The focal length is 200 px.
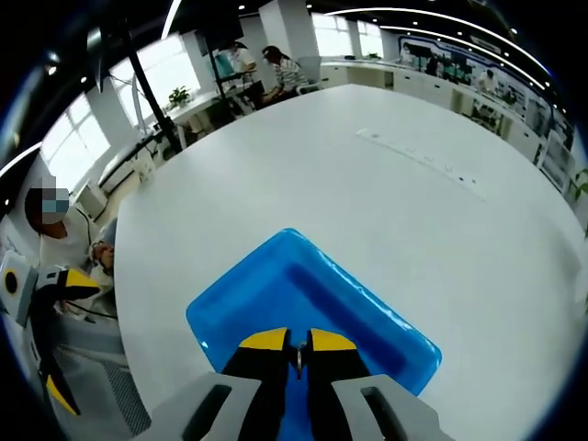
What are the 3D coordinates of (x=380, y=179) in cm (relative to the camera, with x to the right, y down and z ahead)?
(13.0, -8.6, 26.7)

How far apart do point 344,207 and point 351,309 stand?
136 mm

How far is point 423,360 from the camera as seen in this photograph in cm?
9.2

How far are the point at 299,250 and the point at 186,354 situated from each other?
172mm

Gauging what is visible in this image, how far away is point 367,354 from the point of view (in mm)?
137

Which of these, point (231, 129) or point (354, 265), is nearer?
point (354, 265)

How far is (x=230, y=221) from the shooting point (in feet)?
0.873

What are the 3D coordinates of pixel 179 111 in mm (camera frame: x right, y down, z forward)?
(-1328, -1427, 1580)

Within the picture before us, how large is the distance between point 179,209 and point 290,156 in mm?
232

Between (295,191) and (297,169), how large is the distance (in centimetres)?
5.8

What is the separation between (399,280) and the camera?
17.4 centimetres

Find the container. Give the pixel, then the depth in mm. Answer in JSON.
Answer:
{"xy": [303, 276], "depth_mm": 190}

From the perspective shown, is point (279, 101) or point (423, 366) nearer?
point (423, 366)

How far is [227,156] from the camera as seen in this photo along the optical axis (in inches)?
15.69

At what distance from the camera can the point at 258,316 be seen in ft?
0.576

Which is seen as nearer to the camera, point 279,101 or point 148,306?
point 148,306

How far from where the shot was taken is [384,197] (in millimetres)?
243

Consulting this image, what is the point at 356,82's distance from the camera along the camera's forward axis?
2.126m
